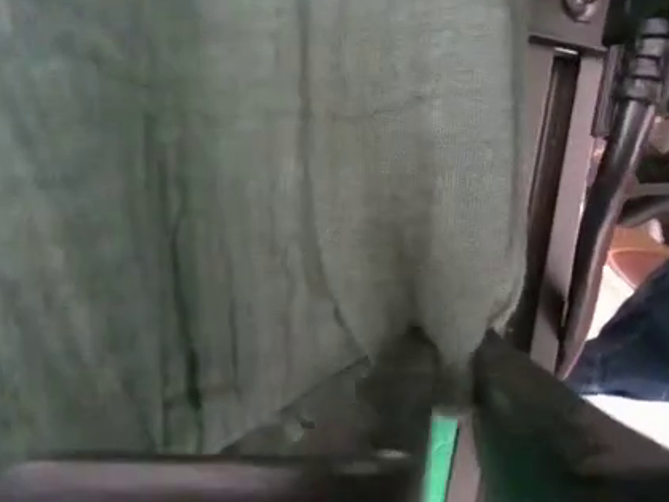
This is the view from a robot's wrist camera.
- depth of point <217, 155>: 10.6 cm
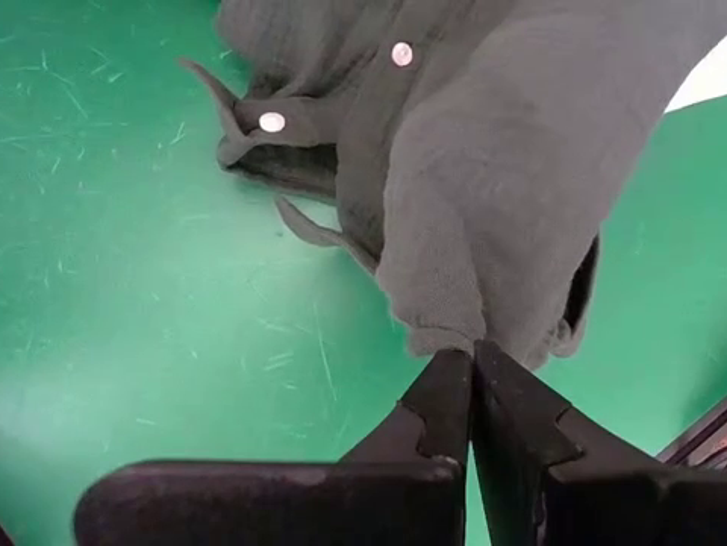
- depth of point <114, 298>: 28.4 cm
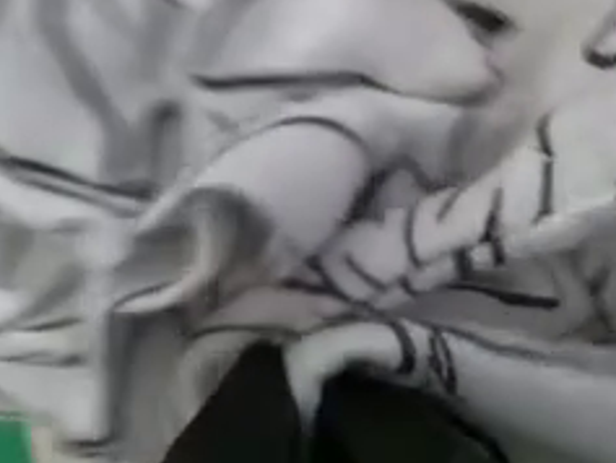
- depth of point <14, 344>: 11.1 cm
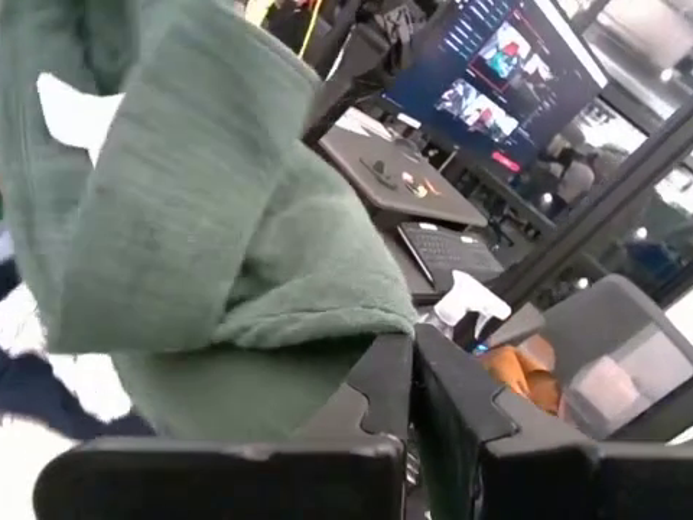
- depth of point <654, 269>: 306.4 cm
